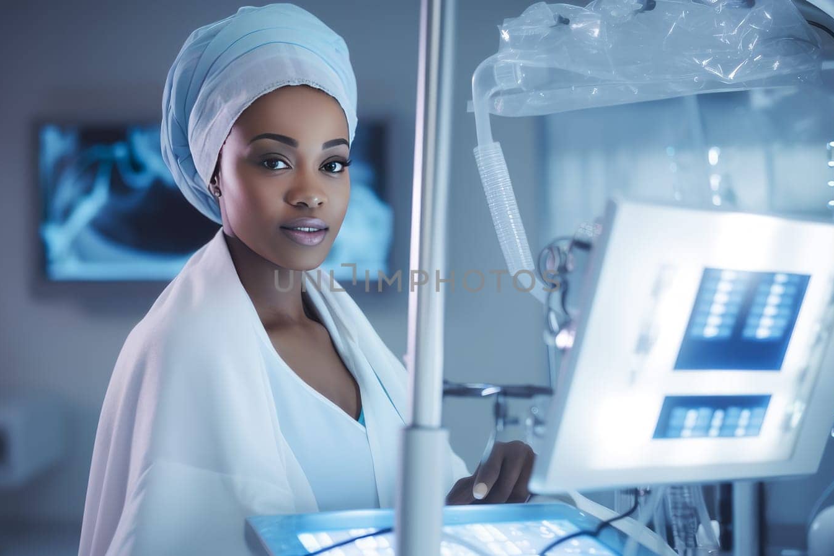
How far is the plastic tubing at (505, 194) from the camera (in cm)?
75.6
